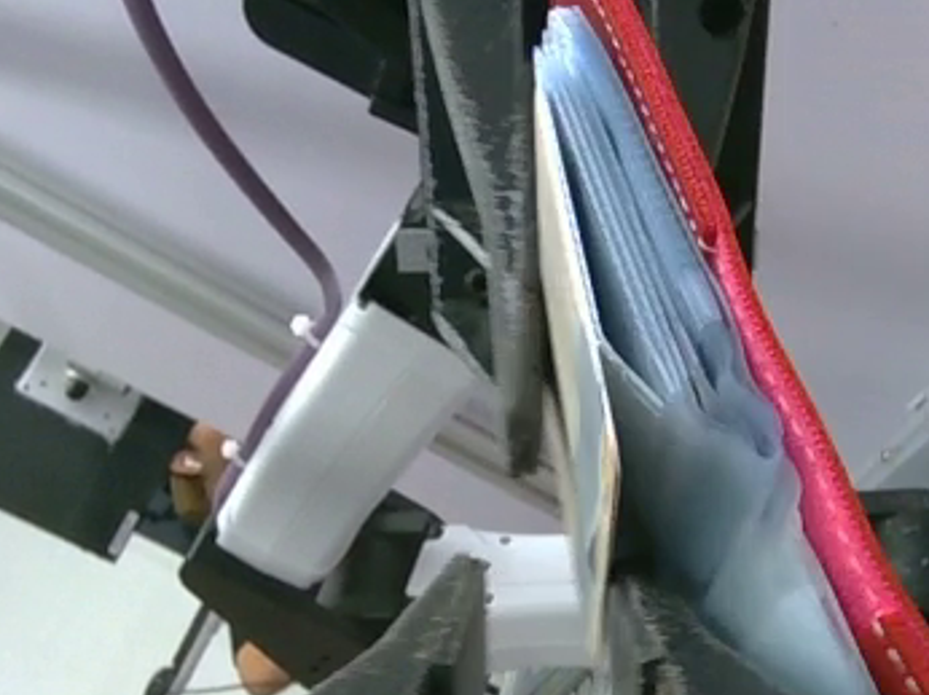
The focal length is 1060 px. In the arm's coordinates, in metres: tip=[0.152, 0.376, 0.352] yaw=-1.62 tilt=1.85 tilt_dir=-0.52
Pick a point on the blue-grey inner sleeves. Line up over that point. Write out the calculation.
Blue-grey inner sleeves: pixel (686, 379)
Spot straight below the gripper: right of the image
Error right in the image ≈ 0.036 m (measured parallel to the ground, though from here the point appears left of the landing spot)
Error up in the image ≈ -0.010 m
Image right, in the arm's axes = (cos(yaw), sin(yaw)) = (cos(-1.62), sin(-1.62)) = (-0.049, -0.999)
Image up, in the arm's axes = (-sin(yaw), cos(yaw)) = (0.999, -0.049)
Move = error right × image right + error up × image up = 0.036 × (-0.049, -0.999) + (-0.010) × (0.999, -0.049) = (-0.012, -0.035) m
Target = tip + move = (0.152, 0.376) + (-0.012, -0.035) = (0.140, 0.341) m
Distance to move = √((-0.012)² + (-0.035)²) = 0.037 m
Lined up before moving (within 0.02 m)? 0.037 ≥ 0.02, so no
